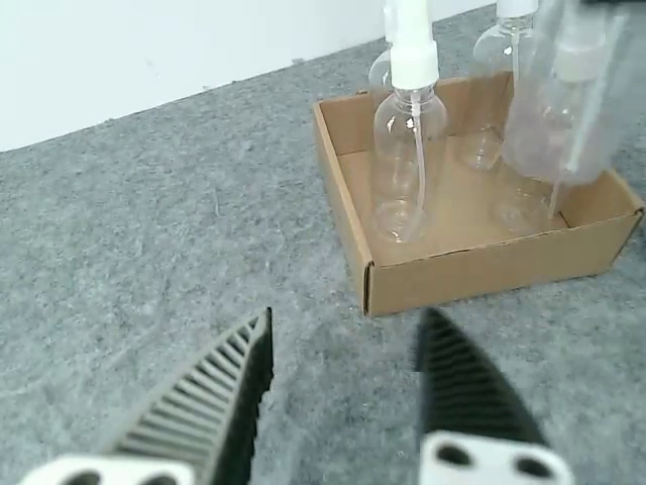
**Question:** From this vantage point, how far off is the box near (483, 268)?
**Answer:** 22.9 cm

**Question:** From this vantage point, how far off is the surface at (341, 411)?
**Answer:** 21.5 cm

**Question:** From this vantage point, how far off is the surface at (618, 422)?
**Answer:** 20.2 cm

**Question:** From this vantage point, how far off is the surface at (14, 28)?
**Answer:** 34.1 cm

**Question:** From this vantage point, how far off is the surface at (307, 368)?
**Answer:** 22.9 cm

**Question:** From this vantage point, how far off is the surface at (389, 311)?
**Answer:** 24.1 cm

